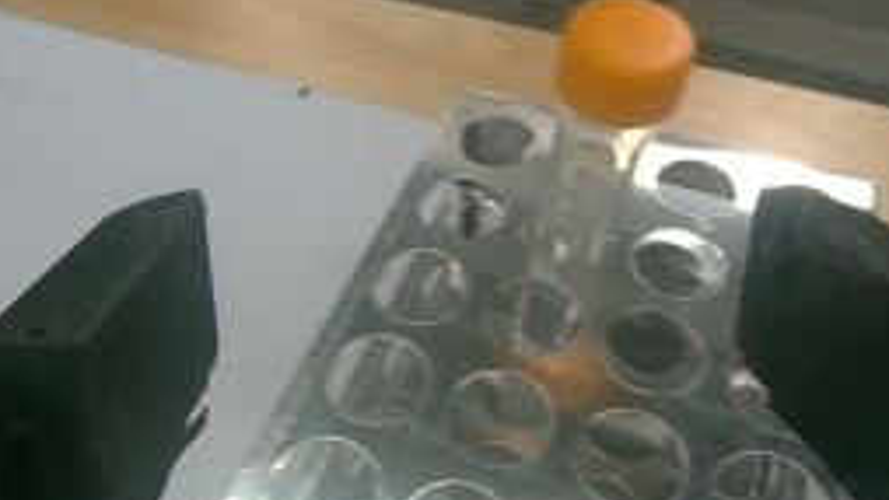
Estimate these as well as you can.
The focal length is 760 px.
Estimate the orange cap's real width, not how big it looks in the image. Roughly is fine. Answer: Somewhere near 2 centimetres.
